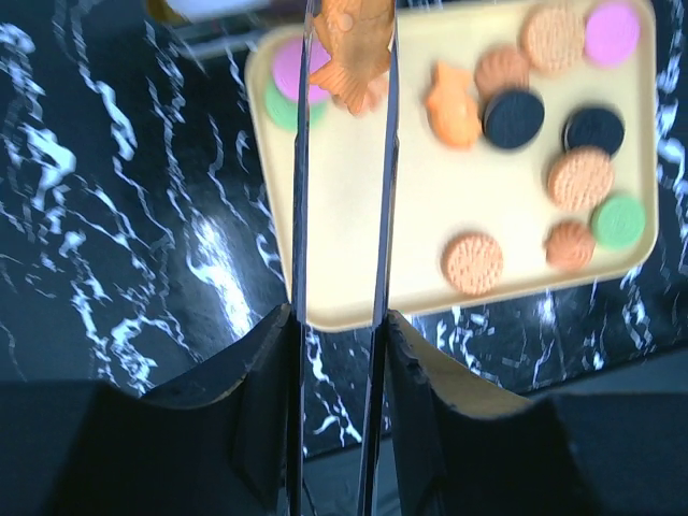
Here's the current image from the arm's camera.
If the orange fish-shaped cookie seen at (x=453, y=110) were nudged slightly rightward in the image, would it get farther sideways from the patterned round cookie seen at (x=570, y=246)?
No
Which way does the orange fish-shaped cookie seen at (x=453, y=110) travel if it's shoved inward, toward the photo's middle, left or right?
Left
